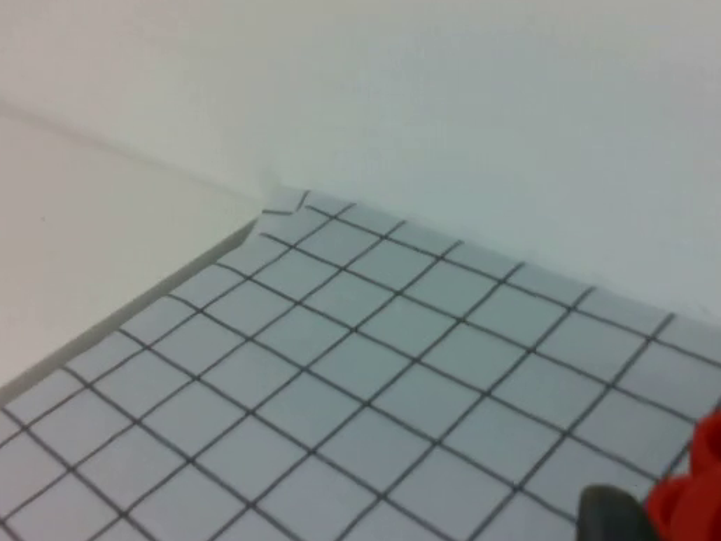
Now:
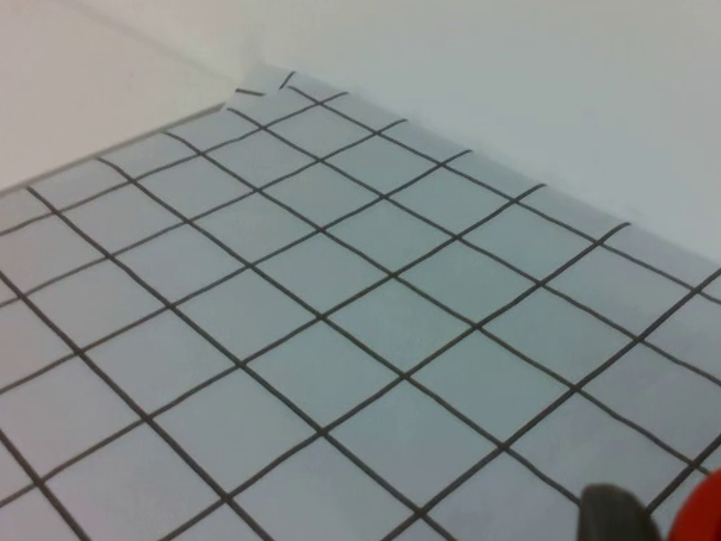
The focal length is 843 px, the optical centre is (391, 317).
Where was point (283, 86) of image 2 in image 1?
[301, 205]
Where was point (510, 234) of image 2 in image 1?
[503, 311]
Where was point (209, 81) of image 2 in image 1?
[239, 204]
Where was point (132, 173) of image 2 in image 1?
[198, 304]
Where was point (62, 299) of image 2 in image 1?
[167, 419]
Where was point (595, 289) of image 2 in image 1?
[574, 349]
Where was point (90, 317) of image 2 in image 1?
[192, 430]
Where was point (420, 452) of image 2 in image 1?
[457, 501]
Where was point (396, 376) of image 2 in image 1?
[430, 443]
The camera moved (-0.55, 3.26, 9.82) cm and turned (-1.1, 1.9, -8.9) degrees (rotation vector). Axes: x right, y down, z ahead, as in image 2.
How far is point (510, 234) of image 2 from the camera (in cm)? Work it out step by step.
Match in image 1: (503, 311)
Lens distortion: small
Corrected for the turn = (503, 311) rotated by (1.1, -1.9, 8.9) degrees = (476, 310)
Shift in y = 310 - 234 = 76 px
Pixels from centre = 310 - 317 = -7 px
Depth = (focal length × move down - pixels from centre × move ahead) / shift = (843 × 3.26 - (-7) × 9.82) / 76 = (2748.18 - (-68.74)) / 76 = 2816.92 / 76 = 37.1 cm
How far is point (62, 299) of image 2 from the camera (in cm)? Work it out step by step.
Match in image 1: (167, 419)
Lens distortion: small
Corrected for the turn = (167, 419) rotated by (1.1, -1.9, 8.9) degrees = (125, 365)
Shift in y = 365 - 299 = 66 px
Pixels from centre = 365 - 317 = 48 px
Depth = (focal length × move down - pixels from centre × move ahead) / shift = (843 × 3.26 - 48 × 9.82) / 66 = (2748.18 - 471.36) / 66 = 2276.82 / 66 = 34.5 cm
